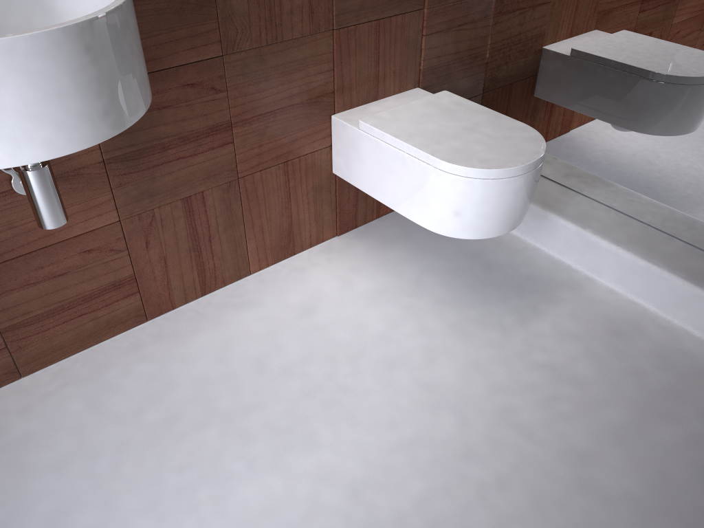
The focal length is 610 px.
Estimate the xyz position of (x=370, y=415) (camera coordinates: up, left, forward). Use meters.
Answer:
(-0.34, -0.04, 1.37)

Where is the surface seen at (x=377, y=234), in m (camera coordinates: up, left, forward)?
(0.10, -0.08, 1.94)

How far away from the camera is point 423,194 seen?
4.90 ft

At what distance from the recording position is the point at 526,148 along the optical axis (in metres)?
1.46

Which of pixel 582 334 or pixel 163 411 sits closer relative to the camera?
pixel 163 411

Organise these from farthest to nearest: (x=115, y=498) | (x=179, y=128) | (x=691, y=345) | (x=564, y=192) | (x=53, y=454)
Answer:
(x=564, y=192) > (x=691, y=345) > (x=179, y=128) > (x=53, y=454) > (x=115, y=498)

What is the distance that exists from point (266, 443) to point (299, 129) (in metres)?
0.81

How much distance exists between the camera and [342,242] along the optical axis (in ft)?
6.24

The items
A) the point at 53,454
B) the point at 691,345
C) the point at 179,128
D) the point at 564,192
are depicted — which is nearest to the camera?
the point at 53,454

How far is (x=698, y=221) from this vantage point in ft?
5.33

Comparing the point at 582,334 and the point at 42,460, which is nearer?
the point at 42,460

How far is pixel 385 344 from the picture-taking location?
5.07ft

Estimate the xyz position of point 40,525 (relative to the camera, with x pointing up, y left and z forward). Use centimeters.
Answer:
(-50, 59, 116)

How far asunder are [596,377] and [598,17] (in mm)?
945

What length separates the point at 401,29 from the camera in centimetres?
168

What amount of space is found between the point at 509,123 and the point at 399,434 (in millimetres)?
828

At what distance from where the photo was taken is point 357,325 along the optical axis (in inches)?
63.0

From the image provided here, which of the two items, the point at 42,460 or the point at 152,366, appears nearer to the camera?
the point at 42,460

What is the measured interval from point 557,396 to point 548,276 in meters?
0.45

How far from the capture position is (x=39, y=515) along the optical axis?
1175mm

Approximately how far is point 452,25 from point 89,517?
1.56m

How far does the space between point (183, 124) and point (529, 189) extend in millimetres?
823

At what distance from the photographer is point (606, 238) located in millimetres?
1697
